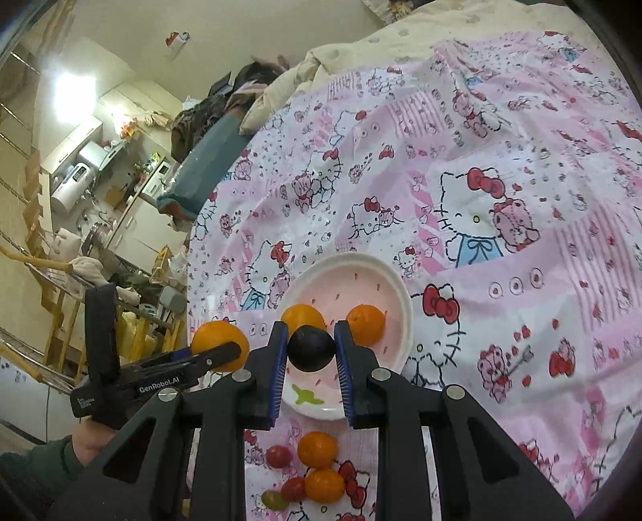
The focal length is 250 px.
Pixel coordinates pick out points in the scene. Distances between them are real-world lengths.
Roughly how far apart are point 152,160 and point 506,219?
130.49 inches

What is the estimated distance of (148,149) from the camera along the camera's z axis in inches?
89.93

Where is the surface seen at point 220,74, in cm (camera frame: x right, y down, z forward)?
(-55.2, -116.5, 108.6)

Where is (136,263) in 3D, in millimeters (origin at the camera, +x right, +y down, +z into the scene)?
(-1723, -38, 2004)

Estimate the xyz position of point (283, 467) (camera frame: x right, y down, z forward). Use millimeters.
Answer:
(-34, 248, 231)

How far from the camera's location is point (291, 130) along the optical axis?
0.572 meters

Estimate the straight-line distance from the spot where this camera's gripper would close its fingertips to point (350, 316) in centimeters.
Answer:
12.8

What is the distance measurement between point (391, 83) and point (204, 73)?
4.287 ft

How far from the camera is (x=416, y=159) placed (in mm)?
313

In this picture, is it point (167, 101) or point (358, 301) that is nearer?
point (358, 301)

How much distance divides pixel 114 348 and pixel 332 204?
349 mm

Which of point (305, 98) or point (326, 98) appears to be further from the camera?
point (305, 98)

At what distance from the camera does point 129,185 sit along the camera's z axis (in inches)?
90.26

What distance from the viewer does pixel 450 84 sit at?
10.13 inches

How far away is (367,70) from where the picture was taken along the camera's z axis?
0.494 metres

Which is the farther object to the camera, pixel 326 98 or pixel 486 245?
pixel 326 98

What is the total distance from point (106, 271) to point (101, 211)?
0.733m

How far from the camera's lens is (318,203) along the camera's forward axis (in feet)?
1.359

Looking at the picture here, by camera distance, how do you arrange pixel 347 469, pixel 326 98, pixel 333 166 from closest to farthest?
pixel 347 469
pixel 333 166
pixel 326 98

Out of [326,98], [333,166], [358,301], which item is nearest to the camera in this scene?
[358,301]

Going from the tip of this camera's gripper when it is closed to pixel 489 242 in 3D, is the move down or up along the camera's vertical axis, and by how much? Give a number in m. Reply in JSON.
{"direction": "up", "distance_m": 0.061}

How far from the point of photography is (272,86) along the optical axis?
2.347 feet

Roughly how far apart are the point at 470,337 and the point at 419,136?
289 millimetres

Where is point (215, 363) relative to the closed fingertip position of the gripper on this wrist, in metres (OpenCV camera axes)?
(-0.085, 0.048, 0.064)

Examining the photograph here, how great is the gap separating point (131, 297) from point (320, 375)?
4.586 ft

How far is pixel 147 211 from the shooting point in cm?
217.3

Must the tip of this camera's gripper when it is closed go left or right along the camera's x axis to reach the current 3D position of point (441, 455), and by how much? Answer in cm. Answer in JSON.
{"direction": "right", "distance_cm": 3.6}
